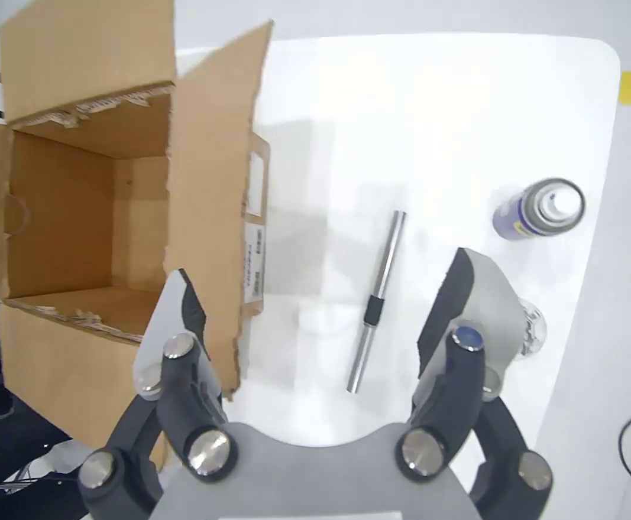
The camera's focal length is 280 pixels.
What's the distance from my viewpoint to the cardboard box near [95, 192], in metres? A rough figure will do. Somewhere near 0.47 metres.
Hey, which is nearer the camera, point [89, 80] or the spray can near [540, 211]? The spray can near [540, 211] is closest.
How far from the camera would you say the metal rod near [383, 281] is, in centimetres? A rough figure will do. Somewhere near 33 centimetres.
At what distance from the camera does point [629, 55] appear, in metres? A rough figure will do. Somewhere near 0.62 metres.
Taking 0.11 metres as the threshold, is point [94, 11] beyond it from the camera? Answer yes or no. Yes.
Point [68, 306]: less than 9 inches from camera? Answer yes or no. No.
